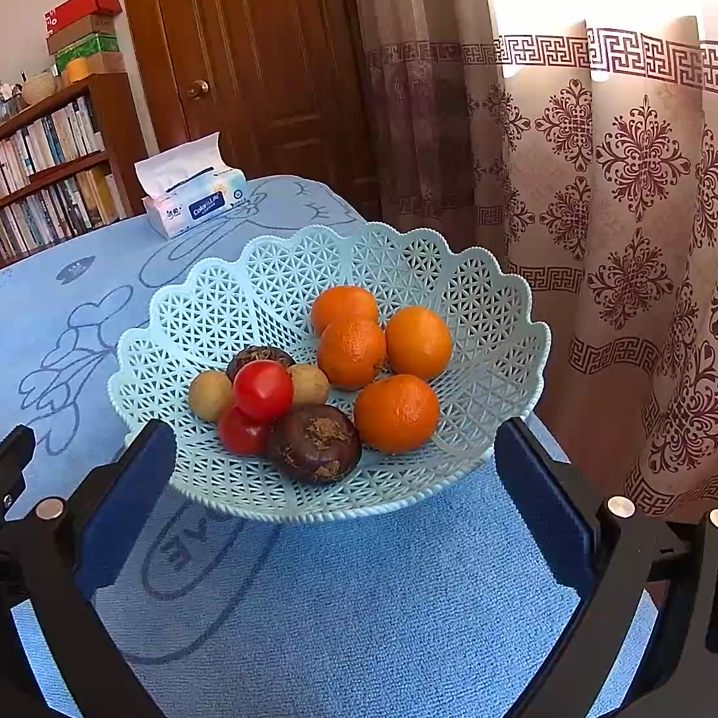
Q1. Does hugging the right side of the frame give more or less clearance from the tan round fruit seen at x=209, y=391 than hugging the left side?
(A) less
(B) more
A1. (B) more

Q2. Someone sees this photo directly on a screen. Which half, left or right, should they look at to find the tan round fruit seen at x=209, y=391?
(A) left
(B) right
A2. (A) left

